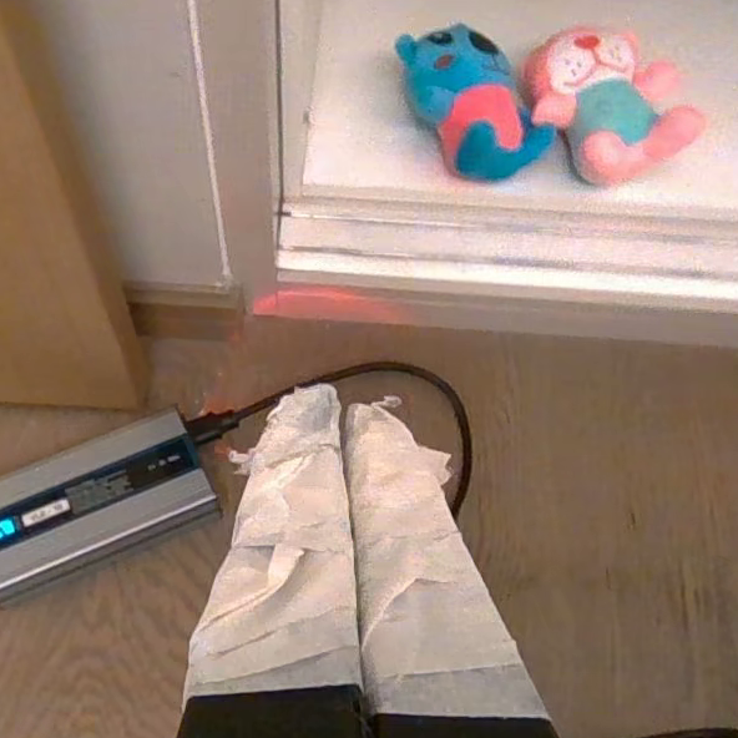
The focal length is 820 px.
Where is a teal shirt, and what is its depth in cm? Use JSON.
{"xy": [611, 107], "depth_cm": 76.8}
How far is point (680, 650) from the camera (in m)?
0.702
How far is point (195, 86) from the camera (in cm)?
59.5
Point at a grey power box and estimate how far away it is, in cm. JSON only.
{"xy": [119, 490], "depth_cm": 73.2}
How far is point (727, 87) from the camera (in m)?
0.857
